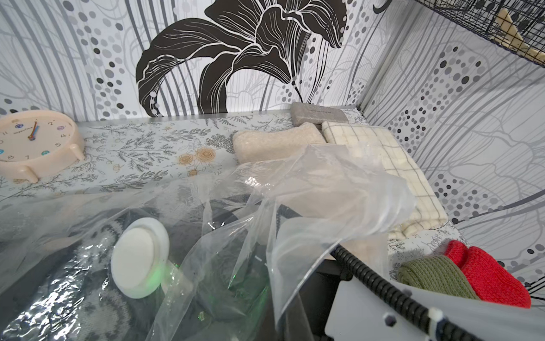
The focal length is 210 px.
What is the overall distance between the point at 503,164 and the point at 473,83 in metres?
0.182

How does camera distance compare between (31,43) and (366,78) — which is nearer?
(31,43)

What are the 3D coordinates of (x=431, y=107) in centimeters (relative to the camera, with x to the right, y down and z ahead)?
(43.0, -15.8, 56.4)

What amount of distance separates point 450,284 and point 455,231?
0.626 ft

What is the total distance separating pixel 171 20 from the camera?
413 mm

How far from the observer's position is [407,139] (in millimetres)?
635

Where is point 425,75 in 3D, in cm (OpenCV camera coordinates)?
(41.2, -23.8, 56.4)

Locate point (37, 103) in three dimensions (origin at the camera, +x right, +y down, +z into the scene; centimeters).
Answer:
(-45.3, -12.1, 43.1)

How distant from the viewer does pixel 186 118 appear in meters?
0.548

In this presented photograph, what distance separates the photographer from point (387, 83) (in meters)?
0.666

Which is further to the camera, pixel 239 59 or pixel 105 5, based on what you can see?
pixel 239 59

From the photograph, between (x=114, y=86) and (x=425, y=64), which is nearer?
(x=114, y=86)

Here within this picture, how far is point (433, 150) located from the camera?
575 millimetres

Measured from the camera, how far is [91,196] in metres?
0.369

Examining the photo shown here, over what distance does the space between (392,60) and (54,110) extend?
2.784ft

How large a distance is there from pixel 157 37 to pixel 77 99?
0.670ft

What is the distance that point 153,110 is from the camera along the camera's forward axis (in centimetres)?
51.8

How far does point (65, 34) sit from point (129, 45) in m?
0.090

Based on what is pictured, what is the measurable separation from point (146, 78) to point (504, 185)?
80.9 centimetres

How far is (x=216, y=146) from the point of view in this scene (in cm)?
49.1

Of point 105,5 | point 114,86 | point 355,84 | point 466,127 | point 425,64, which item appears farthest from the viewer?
point 355,84

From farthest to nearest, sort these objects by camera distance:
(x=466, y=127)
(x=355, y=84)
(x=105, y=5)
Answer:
(x=355, y=84) → (x=466, y=127) → (x=105, y=5)

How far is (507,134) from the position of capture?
17.22 inches
